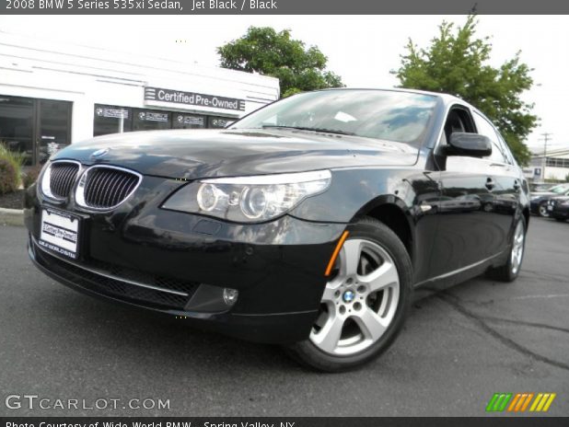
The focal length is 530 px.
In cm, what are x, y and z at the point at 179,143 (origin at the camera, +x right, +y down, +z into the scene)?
(-51, -34, 257)

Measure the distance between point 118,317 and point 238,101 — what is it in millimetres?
20622

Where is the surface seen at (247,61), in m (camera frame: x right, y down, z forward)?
(-2.62, -10.72, 37.08)

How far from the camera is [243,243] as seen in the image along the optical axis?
2090mm

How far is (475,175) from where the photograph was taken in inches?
145

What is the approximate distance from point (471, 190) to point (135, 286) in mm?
2357

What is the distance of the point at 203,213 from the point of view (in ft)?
7.05

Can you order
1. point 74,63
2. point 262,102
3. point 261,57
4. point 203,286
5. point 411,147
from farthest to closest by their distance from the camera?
point 261,57, point 262,102, point 74,63, point 411,147, point 203,286

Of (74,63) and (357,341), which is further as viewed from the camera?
(74,63)

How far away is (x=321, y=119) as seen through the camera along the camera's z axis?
143 inches

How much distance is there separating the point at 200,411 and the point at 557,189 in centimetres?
2388

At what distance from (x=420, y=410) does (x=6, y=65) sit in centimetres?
1748

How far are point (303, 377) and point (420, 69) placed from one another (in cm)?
2187

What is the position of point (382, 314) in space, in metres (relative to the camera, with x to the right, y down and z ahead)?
(0.50, 0.52, 2.69)

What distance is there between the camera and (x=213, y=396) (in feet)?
7.27

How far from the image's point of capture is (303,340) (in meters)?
2.32

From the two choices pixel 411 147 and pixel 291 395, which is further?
pixel 411 147

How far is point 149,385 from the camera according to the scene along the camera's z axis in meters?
2.26

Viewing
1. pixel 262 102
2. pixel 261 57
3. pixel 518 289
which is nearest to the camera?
pixel 518 289

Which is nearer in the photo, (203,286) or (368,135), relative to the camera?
(203,286)

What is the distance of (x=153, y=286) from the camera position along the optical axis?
7.36ft

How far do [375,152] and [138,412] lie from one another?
1732 mm

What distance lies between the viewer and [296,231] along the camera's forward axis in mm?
2181
